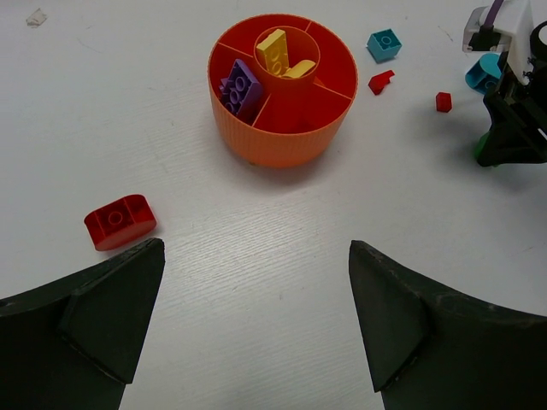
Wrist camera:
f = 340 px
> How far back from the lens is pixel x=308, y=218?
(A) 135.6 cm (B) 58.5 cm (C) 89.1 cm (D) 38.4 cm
(D)
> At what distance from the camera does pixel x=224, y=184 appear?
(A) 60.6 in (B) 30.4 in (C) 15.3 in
(C)
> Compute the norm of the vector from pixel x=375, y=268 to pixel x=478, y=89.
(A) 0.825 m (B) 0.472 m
(B)
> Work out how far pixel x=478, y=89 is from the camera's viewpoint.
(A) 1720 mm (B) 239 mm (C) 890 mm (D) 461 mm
(D)
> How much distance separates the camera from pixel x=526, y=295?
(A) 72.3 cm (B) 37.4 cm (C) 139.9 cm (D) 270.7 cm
(B)
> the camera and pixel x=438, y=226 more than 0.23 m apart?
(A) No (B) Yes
(B)
